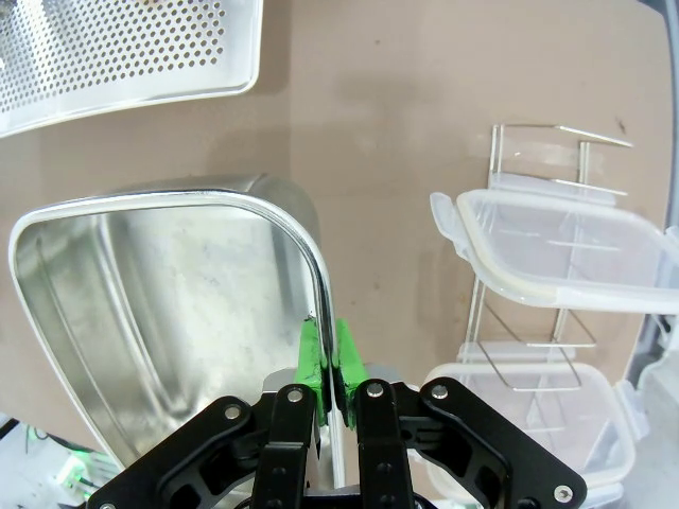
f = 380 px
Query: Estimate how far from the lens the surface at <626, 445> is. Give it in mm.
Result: about 228 millimeters
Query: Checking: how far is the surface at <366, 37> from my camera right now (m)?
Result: about 0.278 meters
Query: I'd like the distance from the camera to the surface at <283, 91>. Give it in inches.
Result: about 11.7 inches
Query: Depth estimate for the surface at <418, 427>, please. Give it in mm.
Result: about 104 millimeters
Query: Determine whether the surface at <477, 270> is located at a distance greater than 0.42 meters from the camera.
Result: no
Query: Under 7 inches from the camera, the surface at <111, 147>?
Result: no
